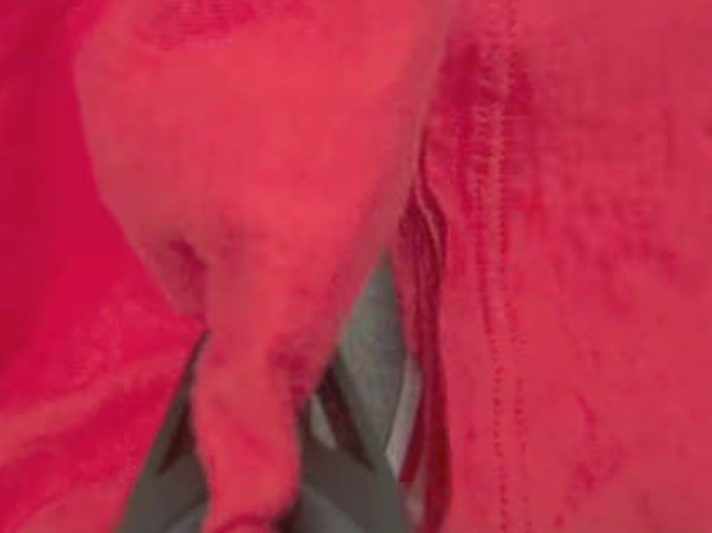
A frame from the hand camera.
(1) Is the spot at column 622, row 489 less than 40 centimetres away from where the picture was taken?
Solution: Yes
(2) I want to know how far the spot at column 491, row 525 is from the camera. Answer in cm. Digits only.
Solution: 16.4
(3) Estimate how far from the lens the spot at column 519, row 381 is. Answer in cm. Digits only.
Solution: 17.4
(4) Where along the depth axis is the spot at column 546, row 202, counting from the camera (cm)? Digits only.
Solution: 19.2
(5) Which one is more in the foreground, the spot at column 50, row 206 or the spot at column 619, row 228?
Solution: spot at column 50, row 206
(6) How much distance lies between the spot at column 519, row 381 and the spot at column 546, row 202, point to point (cm)? Digits only.
Solution: 4.2
(7) Depth estimate for the spot at column 702, row 459, please. Answer in cm. Digits only.
Solution: 17.4
